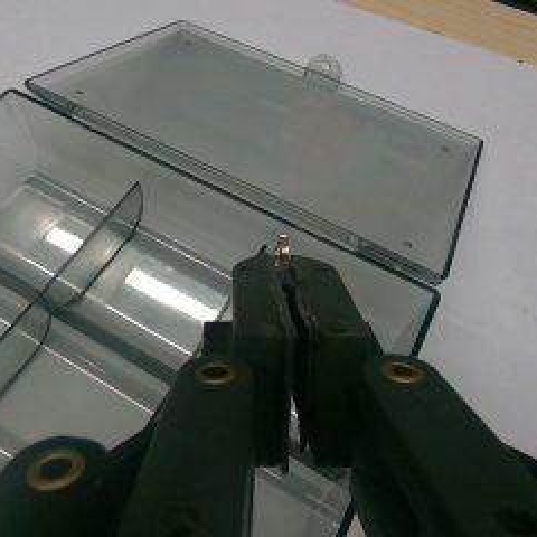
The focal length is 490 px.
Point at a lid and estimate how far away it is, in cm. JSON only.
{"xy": [352, 166], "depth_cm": 23.9}
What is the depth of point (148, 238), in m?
0.21
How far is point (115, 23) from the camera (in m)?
0.29
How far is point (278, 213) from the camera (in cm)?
17.1
